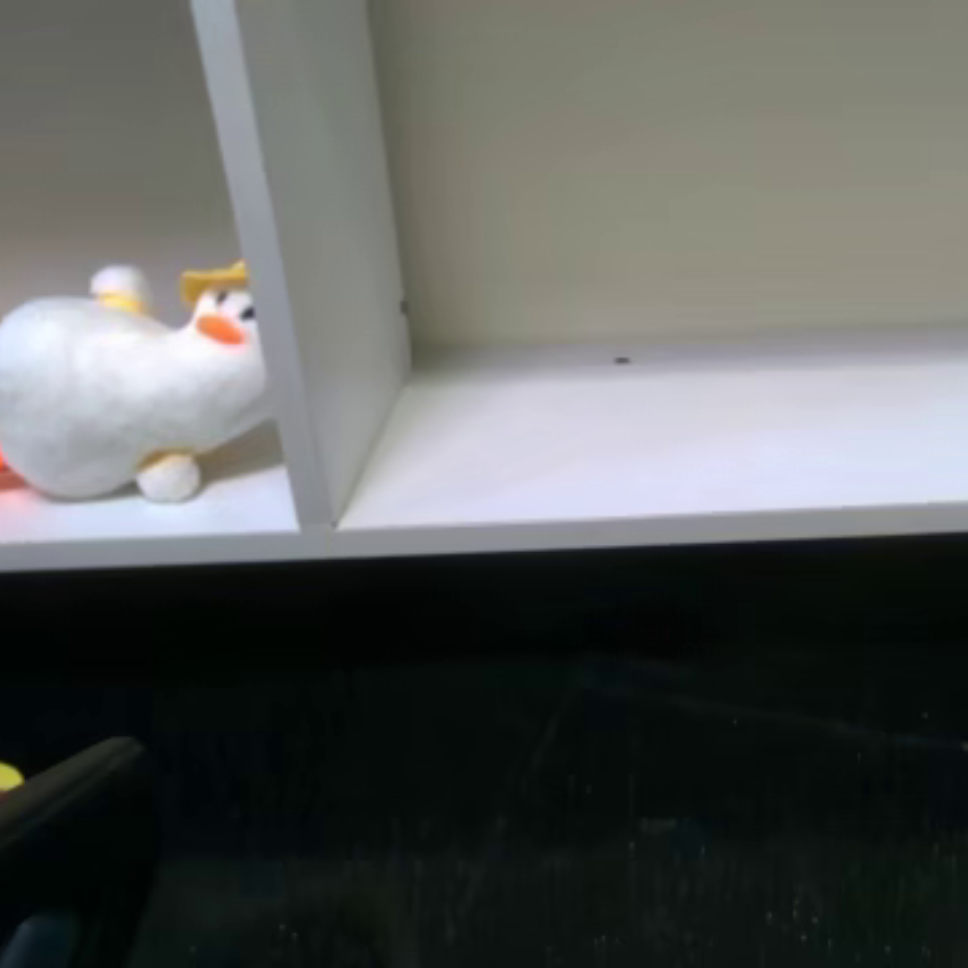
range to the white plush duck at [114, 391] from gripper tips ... 0.282 m
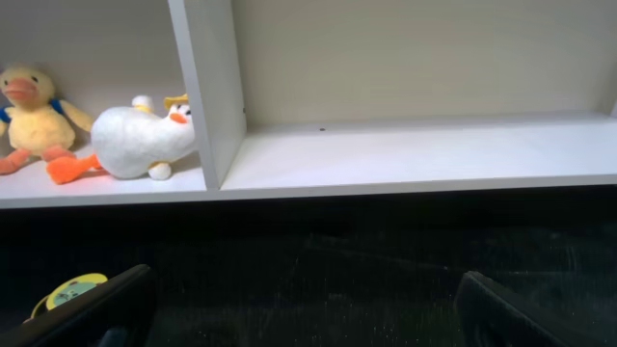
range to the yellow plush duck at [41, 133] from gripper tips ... 0.437 m
